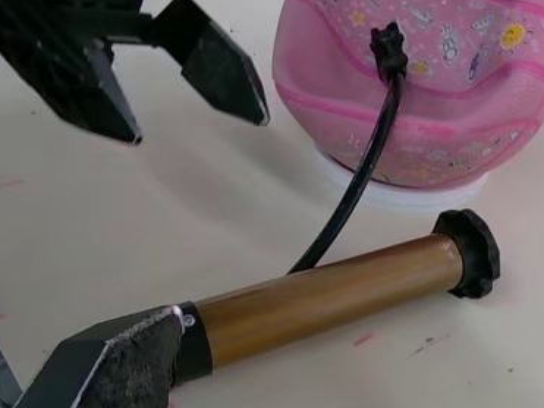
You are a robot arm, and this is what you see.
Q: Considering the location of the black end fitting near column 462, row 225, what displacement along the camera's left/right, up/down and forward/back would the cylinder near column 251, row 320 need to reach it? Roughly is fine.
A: 10 cm to the right / 4 cm up / 5 cm forward
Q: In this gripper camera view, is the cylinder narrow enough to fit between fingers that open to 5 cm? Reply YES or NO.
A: YES
